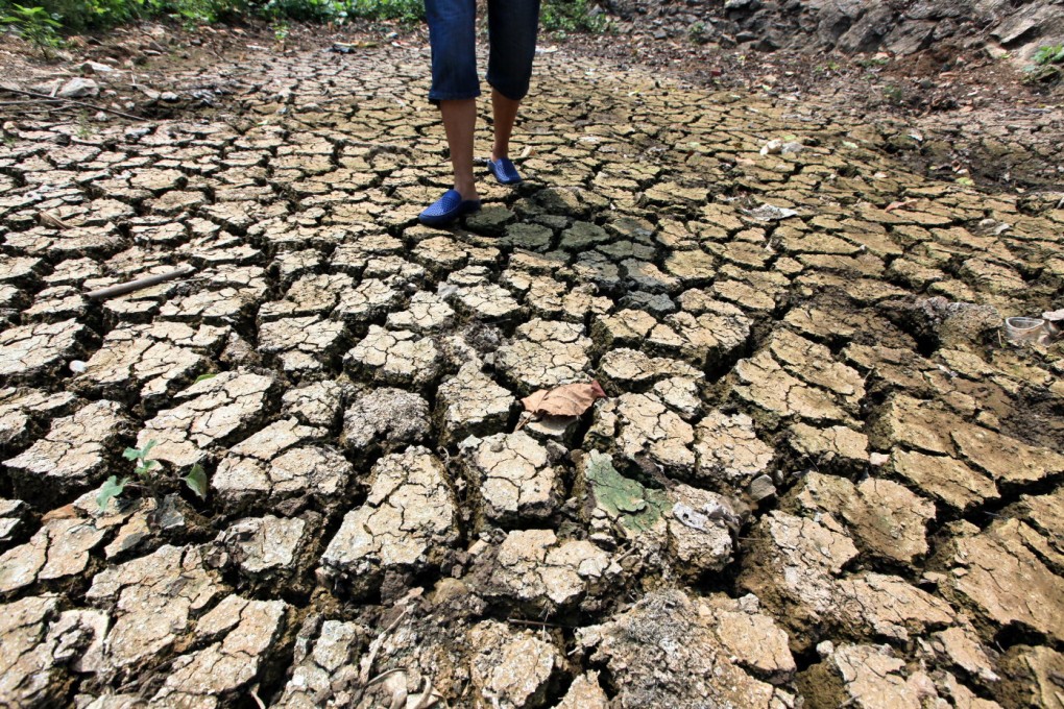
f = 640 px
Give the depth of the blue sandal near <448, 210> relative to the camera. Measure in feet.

6.4ft

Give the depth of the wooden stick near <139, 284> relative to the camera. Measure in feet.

5.3ft

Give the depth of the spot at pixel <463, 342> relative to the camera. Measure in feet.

5.1ft

